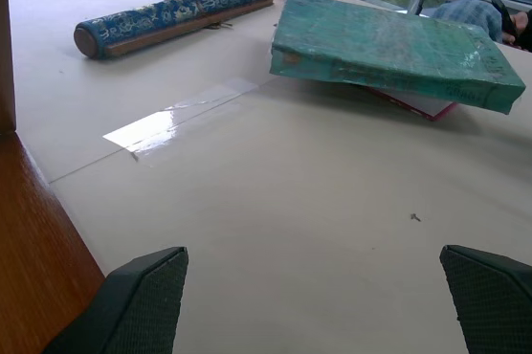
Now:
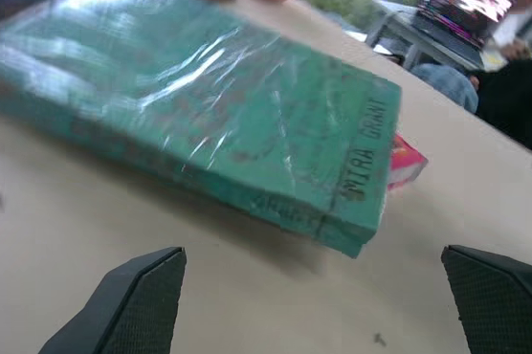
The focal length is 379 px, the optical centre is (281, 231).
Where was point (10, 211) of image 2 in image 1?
[153, 163]
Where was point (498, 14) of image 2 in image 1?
out of view
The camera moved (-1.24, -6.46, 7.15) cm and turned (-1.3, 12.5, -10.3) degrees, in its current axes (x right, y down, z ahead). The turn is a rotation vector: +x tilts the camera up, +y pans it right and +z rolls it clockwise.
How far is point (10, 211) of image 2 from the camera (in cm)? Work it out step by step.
In image 1: (153, 163)
Lens distortion: small
With the camera's turn undone = (153, 163) rotated by (1.3, -12.5, 10.3) degrees = (69, 114)
Disparity in y = 114 − 211 = -97 px
Pixels from centre = 114 − 231 = -117 px
Depth = (focal length × move down − pixels from centre × move ahead) / disparity = (379 × (-6.46) − (-117) × 7.15) / (-97) = (-2448.34 − (-836.55)) / (-97) = -1611.79 / (-97) = 16.6 cm
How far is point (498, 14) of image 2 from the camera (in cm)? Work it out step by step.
In image 1: out of view, so can't triangulate
Depth ≈ 113.9 cm
